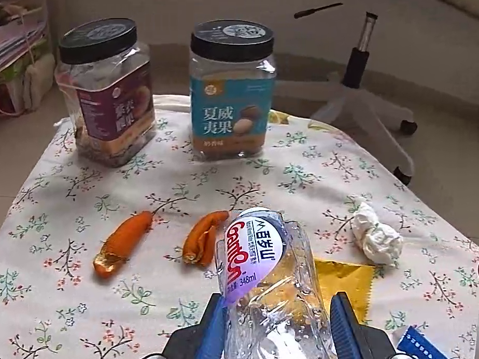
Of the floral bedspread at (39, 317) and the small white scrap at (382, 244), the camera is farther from the small white scrap.
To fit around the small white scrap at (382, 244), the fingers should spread 37 mm.
